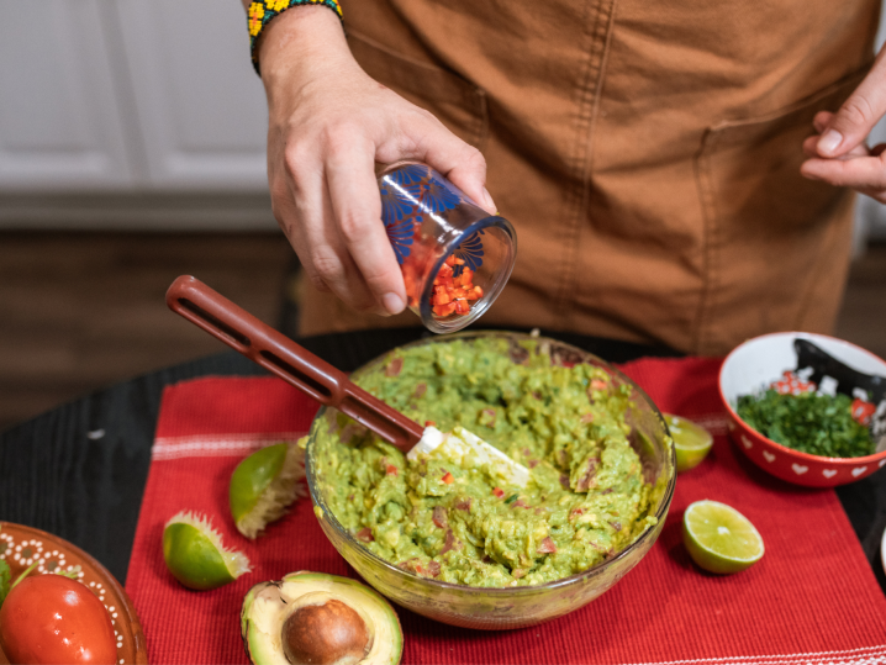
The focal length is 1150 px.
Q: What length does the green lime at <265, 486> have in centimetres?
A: 7 cm
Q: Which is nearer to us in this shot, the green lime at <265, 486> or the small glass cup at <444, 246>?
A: the small glass cup
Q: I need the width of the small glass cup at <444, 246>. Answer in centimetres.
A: 7 cm
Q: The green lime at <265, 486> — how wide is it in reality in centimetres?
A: 4 cm
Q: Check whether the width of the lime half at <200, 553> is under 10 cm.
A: yes
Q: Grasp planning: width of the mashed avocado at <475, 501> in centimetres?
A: 22 cm
